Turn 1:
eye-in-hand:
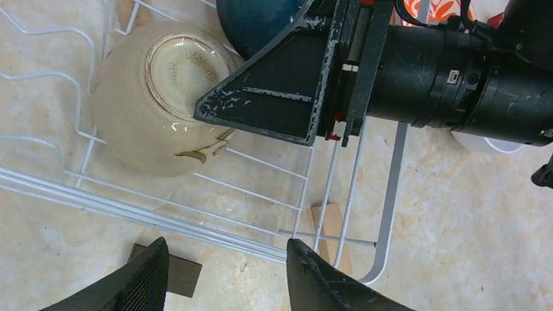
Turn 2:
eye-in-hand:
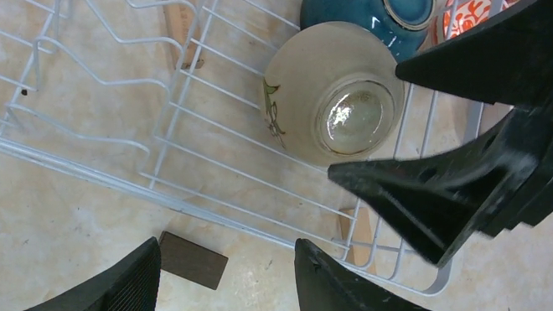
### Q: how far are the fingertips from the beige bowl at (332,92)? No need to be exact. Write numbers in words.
sixteen centimetres

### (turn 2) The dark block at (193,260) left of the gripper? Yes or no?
yes

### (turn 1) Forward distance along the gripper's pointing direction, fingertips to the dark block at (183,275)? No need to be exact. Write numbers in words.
seven centimetres

